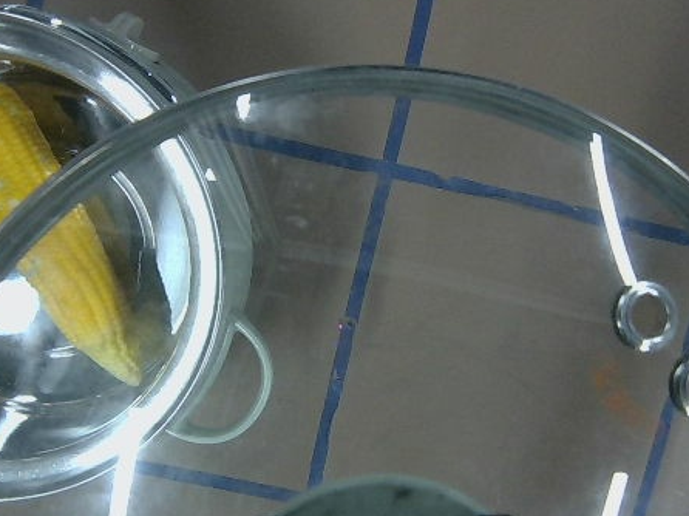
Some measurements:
Q1. Where along the depth axis is pixel (626, 425), counting from the camera?
a) 102.7 centimetres b) 24.5 centimetres c) 50.1 centimetres d) 11.9 centimetres
A1. c) 50.1 centimetres

Q2. For pixel (583, 319) and pixel (67, 246), which is farther from the camera?
a) pixel (583, 319) b) pixel (67, 246)
A2. a) pixel (583, 319)

Q3. Is pixel (57, 255) further back in the scene than pixel (311, 142)?
a) Yes b) No
A3. b) No

Q4. Is pixel (529, 337) further back in the scene than pixel (136, 272)?
a) No b) Yes
A4. b) Yes

Q5. In the actual world, pixel (311, 142) is how far from pixel (529, 337)?
a) 29.6 centimetres b) 19.6 centimetres
A5. b) 19.6 centimetres

